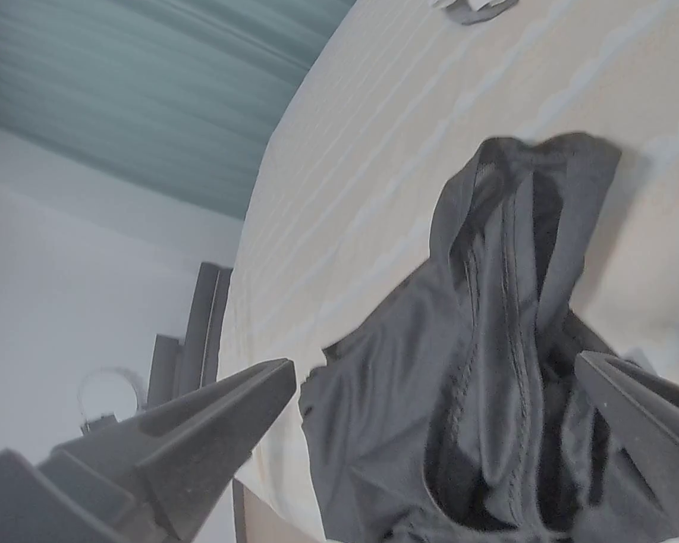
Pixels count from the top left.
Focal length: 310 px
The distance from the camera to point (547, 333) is 12.3 centimeters.
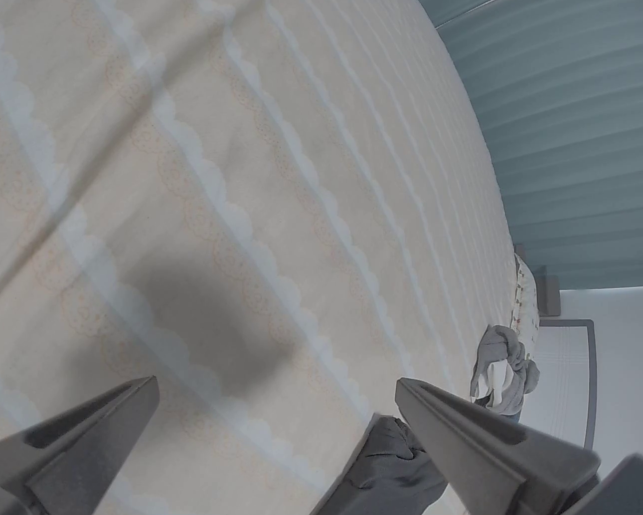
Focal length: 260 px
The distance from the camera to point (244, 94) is 15.9 centimeters.
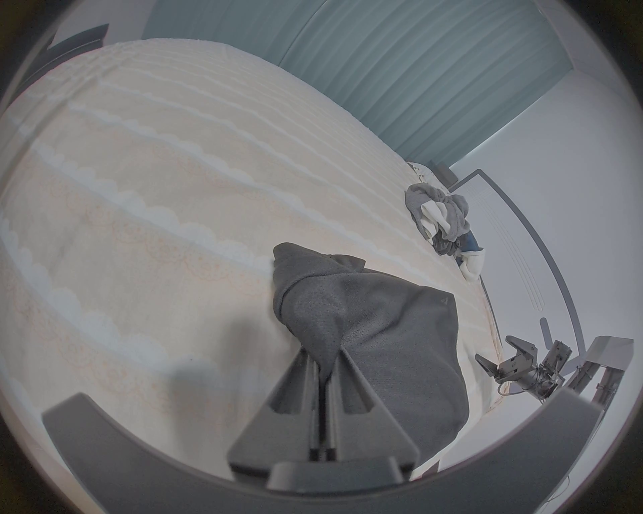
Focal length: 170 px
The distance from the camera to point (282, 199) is 16.5 centimeters.
